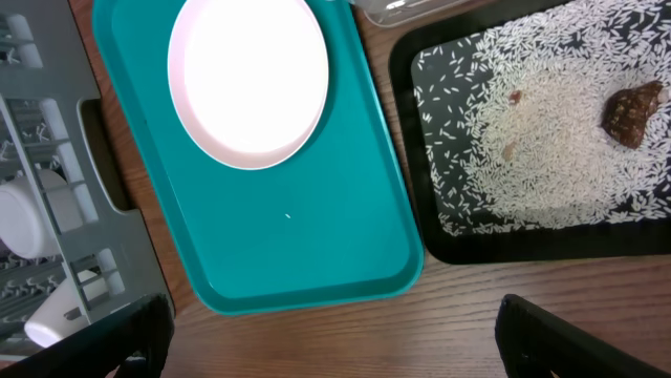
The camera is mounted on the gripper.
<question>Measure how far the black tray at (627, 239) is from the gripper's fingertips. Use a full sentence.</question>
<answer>The separation between the fingertips and the black tray at (627, 239) measures 27.2cm.</answer>
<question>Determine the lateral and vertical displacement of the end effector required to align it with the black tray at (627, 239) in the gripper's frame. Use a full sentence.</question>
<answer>To line the gripper up with the black tray at (627, 239) in its own frame, it should move 22.1cm to the right and 7.0cm down.</answer>
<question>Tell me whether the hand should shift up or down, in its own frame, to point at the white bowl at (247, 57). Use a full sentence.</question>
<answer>To aim directly at the white bowl at (247, 57), the end effector must shift, in its own frame, up.</answer>
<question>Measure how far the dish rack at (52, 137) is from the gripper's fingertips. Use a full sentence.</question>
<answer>The separation between the fingertips and the dish rack at (52, 137) measures 44.7cm.</answer>
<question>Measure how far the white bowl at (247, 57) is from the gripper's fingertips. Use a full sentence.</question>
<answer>The separation between the fingertips and the white bowl at (247, 57) measures 31.0cm.</answer>
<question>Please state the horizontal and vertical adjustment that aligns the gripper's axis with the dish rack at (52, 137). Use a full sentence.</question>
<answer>The alignment correction needed for the dish rack at (52, 137) in the gripper's own frame is 32.5cm to the left and 3.7cm down.</answer>
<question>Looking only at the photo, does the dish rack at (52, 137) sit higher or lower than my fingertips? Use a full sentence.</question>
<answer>The dish rack at (52, 137) is higher in the photo.</answer>
